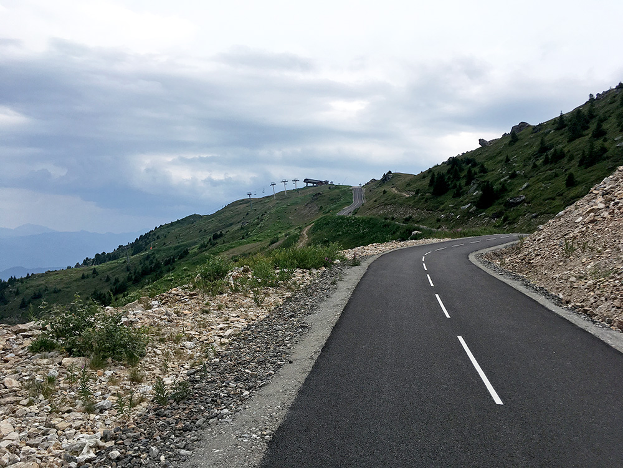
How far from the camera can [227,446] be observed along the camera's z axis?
479 centimetres

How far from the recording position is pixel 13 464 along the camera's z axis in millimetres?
4145

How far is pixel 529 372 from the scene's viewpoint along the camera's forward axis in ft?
23.1

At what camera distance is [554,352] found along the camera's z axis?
26.4 ft

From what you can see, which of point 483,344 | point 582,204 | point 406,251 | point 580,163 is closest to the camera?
point 483,344

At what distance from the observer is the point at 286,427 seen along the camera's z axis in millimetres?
5148

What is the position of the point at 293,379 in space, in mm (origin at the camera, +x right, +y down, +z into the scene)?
(-331, 2699, 6719)

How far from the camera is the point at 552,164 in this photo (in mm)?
57062

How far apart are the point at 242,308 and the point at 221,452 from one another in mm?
6841

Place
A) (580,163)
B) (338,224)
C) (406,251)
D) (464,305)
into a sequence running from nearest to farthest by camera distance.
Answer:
(464,305)
(406,251)
(580,163)
(338,224)

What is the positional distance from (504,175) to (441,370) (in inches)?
2626

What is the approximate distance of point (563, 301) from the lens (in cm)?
1228

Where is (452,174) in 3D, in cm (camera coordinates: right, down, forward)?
(3004, -1266, 7675)

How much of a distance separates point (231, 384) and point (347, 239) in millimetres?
50643

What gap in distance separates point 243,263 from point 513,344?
1155cm

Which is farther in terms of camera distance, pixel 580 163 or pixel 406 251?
pixel 580 163

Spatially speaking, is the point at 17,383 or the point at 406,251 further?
the point at 406,251

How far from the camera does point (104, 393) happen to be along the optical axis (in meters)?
6.04

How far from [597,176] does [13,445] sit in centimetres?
5756

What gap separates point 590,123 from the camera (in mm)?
63750

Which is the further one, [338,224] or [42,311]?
[338,224]

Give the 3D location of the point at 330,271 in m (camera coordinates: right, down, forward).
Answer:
(0.97, 1.93, 18.45)

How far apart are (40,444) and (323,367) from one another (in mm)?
4480
